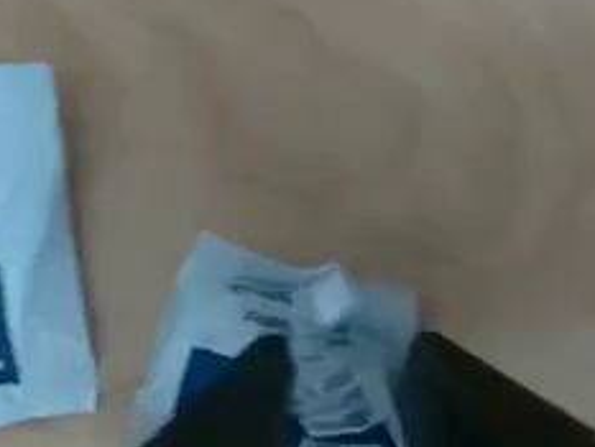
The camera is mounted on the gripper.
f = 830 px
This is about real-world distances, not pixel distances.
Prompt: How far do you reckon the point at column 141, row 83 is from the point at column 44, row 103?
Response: About 11 mm

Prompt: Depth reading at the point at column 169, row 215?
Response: About 101 mm

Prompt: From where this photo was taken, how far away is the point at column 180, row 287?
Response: About 105 mm

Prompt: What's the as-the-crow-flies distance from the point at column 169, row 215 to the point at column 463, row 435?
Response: About 43 mm

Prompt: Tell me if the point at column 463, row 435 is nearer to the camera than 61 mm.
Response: No

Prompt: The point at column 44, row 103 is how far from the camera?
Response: About 94 mm

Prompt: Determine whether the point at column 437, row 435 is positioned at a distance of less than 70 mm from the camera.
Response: No

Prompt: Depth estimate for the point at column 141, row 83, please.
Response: About 94 mm

